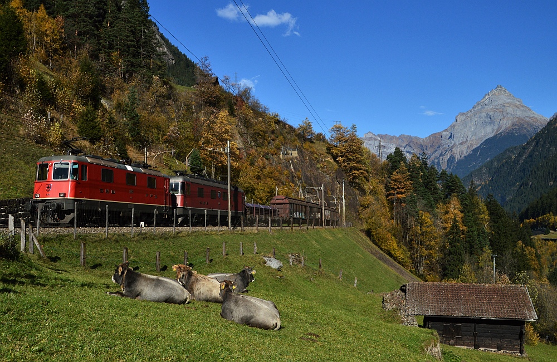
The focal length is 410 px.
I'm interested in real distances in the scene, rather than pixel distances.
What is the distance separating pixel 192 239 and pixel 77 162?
9.54 metres

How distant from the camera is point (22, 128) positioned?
48625mm

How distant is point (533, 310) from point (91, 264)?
111ft

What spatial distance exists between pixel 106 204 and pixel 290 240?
22165 mm

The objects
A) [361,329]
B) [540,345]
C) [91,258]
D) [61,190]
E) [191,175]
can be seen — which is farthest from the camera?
[540,345]

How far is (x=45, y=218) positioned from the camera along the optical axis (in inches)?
1046

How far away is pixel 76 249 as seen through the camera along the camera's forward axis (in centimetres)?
2039

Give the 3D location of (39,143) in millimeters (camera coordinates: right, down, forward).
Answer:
(-28247, -4439, 48125)

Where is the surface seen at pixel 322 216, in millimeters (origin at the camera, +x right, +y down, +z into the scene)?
(8142, 6503, 74938)

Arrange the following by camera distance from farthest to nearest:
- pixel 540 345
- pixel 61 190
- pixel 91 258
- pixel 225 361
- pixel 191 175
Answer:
pixel 540 345, pixel 191 175, pixel 61 190, pixel 91 258, pixel 225 361

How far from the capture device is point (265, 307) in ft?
42.4

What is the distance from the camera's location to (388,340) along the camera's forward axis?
50.6 feet

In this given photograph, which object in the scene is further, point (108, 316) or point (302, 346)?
point (302, 346)

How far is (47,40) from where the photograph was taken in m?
66.9

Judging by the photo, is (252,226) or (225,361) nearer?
(225,361)

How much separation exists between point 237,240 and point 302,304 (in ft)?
59.2

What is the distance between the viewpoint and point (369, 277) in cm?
4956

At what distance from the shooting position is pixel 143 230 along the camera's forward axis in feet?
98.0

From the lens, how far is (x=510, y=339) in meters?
35.1

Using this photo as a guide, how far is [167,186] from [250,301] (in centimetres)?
2668

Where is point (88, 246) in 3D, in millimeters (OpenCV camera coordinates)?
(-10034, 3462, 21562)

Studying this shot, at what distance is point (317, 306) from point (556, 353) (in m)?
46.6

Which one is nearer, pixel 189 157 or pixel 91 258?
pixel 91 258
